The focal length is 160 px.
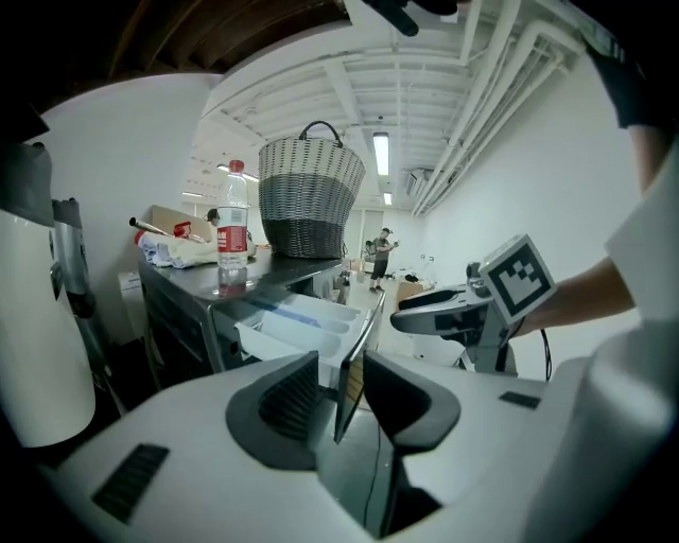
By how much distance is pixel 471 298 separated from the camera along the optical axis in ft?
0.51

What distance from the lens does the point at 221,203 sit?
25.8 cm

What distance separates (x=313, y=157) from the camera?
0.45 metres

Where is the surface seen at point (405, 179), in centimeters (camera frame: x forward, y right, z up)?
(311.0, 147.2, 206.4)

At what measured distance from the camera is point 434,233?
11.159ft

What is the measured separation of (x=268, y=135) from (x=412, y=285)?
141.63 inches

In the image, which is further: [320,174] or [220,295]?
[320,174]

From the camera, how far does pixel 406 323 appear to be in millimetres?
193

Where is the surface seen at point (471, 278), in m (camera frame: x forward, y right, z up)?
(0.176, 0.175, -0.008)

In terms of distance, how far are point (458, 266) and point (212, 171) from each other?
5.64 meters

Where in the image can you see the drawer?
[303, 317]

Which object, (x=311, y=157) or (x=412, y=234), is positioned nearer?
(x=311, y=157)

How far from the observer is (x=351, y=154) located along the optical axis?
0.50 meters

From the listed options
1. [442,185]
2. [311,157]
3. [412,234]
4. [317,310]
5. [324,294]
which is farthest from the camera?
[412,234]

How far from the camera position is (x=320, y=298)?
364mm

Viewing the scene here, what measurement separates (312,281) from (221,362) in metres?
0.21

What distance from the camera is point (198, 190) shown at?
3.51 meters

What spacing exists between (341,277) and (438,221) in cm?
360.5
